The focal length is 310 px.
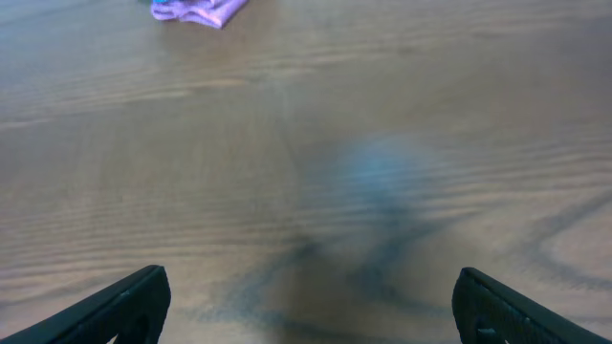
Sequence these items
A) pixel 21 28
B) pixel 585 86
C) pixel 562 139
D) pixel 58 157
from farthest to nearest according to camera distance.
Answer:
1. pixel 21 28
2. pixel 58 157
3. pixel 585 86
4. pixel 562 139

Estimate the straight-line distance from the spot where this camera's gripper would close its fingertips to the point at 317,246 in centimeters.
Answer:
13.7

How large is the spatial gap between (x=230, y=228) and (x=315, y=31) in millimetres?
248

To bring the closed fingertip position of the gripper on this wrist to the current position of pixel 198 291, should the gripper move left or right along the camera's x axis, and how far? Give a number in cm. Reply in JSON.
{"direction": "left", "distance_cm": 7.8}

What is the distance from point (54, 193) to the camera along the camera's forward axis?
0.28 m

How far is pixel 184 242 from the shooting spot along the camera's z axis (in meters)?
0.24

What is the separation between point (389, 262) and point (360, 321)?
0.147 feet

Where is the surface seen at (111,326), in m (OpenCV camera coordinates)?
(-0.045, 0.035, 0.070)

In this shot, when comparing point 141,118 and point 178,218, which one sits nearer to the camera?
point 178,218

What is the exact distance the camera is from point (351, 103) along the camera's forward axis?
0.30 metres

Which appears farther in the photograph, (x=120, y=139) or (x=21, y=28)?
(x=21, y=28)

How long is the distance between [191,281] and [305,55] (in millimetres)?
250

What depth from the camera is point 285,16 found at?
1.247 ft

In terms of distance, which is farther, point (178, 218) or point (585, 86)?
point (585, 86)

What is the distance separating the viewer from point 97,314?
0.07 metres

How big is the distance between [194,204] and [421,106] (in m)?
0.22

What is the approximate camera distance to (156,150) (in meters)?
0.29

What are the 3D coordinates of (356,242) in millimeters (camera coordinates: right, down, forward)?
(36, 51, 229)

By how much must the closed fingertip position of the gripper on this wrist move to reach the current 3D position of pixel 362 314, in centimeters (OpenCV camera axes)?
(3.7, 6.0, 10.9)

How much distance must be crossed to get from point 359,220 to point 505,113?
0.542ft

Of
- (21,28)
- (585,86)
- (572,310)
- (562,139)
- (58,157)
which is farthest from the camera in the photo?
(21,28)

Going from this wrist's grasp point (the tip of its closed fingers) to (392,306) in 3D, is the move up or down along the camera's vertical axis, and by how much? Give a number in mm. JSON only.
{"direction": "down", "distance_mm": 55}

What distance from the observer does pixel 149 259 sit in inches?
9.46

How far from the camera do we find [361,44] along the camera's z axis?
13.33 inches

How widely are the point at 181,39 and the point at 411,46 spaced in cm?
27.4

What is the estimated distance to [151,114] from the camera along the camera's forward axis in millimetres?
321

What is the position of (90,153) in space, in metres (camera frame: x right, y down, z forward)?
(-0.214, -0.019, 0.303)
